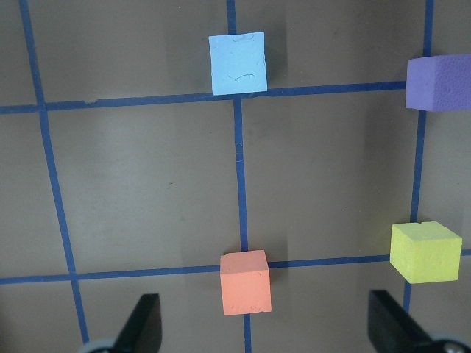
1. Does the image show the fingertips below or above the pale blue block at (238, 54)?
In the image, the fingertips are below the pale blue block at (238, 54).
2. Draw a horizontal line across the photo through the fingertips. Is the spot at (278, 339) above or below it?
In the photo, the spot at (278, 339) is below the fingertips.
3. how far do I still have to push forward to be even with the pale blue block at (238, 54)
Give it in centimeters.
21.9 cm along the approach axis.
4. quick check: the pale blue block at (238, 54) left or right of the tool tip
I'm going with left.
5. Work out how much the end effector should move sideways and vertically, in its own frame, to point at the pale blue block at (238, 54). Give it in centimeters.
Move 1.1 cm to the left and 16.3 cm up.
